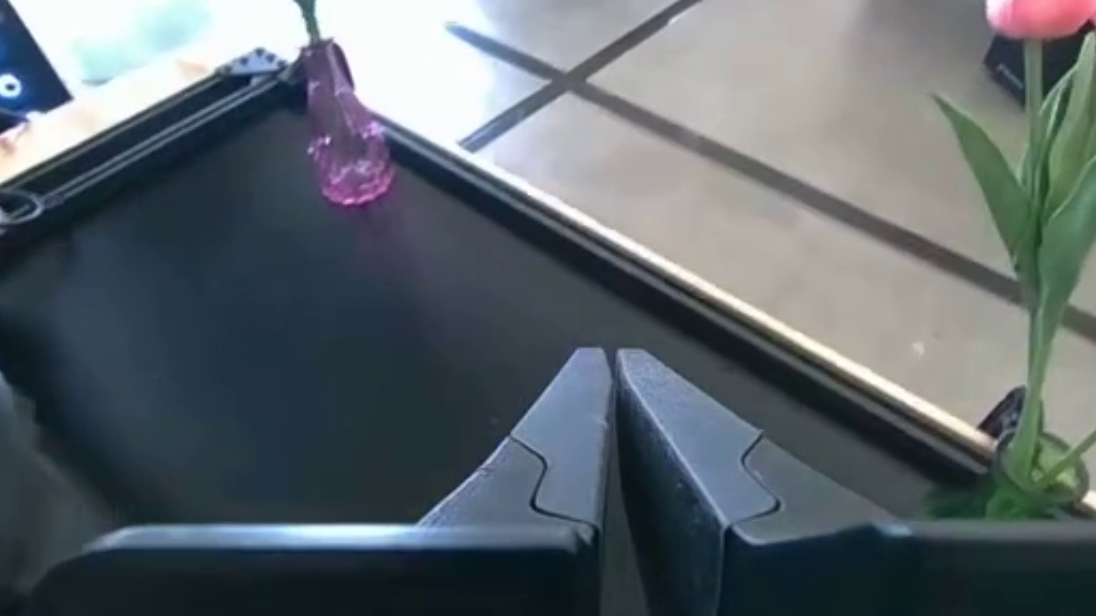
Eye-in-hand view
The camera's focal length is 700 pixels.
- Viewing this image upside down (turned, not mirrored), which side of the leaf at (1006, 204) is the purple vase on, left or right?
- right
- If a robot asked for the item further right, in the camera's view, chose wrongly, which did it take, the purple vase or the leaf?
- the purple vase
